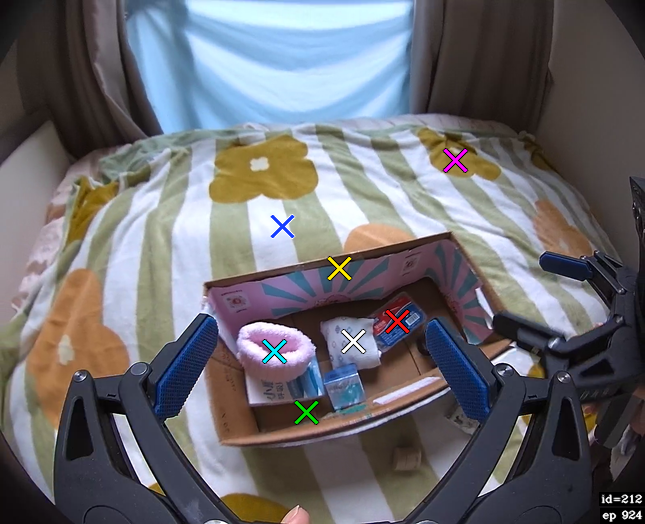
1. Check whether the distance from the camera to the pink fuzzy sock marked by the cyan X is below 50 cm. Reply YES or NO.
YES
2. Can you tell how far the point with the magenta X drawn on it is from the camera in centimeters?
59.4
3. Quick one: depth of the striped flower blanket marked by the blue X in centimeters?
41.8
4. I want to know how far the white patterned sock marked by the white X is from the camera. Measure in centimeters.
27.1
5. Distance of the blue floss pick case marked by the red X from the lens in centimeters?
29.6
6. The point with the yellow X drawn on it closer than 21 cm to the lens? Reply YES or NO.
NO
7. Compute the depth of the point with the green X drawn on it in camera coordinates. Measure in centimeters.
24.4
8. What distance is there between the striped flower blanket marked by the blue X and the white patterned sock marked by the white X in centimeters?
23.0
